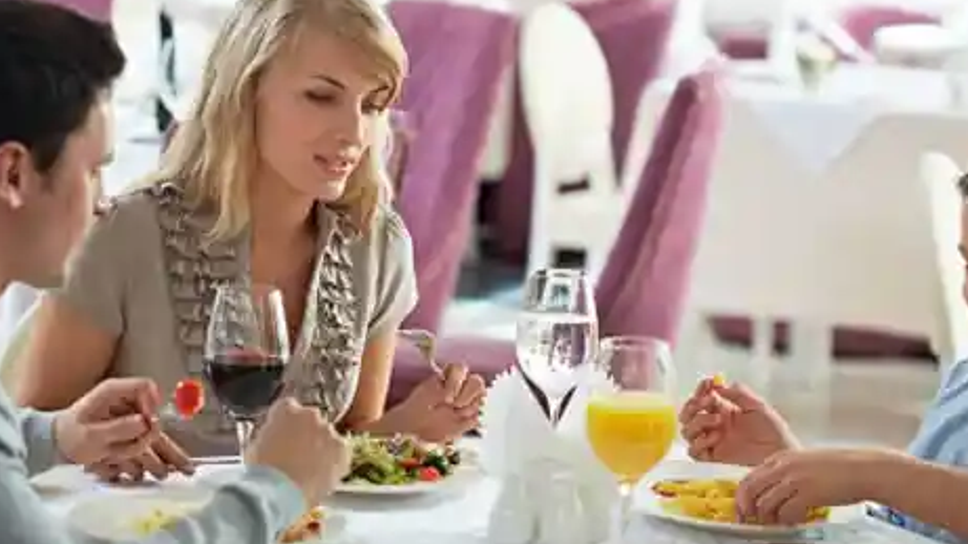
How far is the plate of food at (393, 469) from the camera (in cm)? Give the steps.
Endpoints: (351, 463), (461, 465)
Physical span ~ 10.7 cm
Apparent span = sqrt((461 - 351)**2 + (465 - 463)**2) = 110 px
Focal length ~ 3150 px
Depth = focal length * physical span / apparent span = 3150 * 10.7 / 110 = 306.4 cm
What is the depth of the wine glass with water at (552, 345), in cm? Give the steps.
Endpoints: (562, 268), (552, 423)
Physical span ~ 14.7 cm
Apparent span = sqrt((562 - 552)**2 + (423 - 268)**2) = 155 px
Depth = focal length * physical span / apparent span = 3150 * 14.7 / 155 = 298.7 cm
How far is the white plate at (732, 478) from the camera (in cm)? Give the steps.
Endpoints: (638, 491), (842, 522)
Physical span ~ 19.0 cm
Apparent span = sqrt((842 - 638)**2 + (522 - 491)**2) = 206 px
Depth = focal length * physical span / apparent span = 3150 * 19.0 / 206 = 290.5 cm
